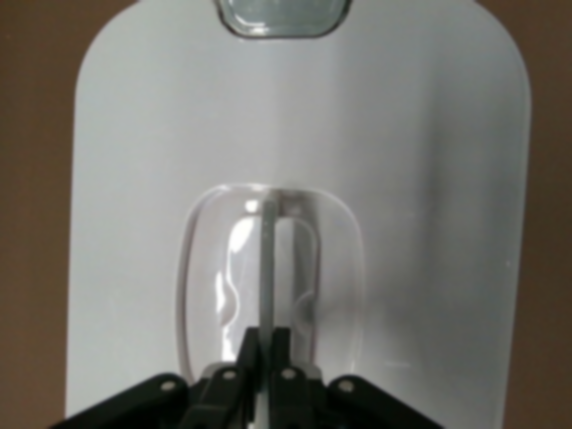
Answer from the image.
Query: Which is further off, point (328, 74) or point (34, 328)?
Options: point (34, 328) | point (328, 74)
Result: point (34, 328)
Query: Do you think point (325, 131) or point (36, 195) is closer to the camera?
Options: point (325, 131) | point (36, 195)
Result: point (325, 131)
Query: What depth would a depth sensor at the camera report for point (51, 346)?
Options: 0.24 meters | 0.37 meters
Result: 0.37 meters
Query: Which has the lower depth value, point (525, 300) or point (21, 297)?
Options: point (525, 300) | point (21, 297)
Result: point (525, 300)
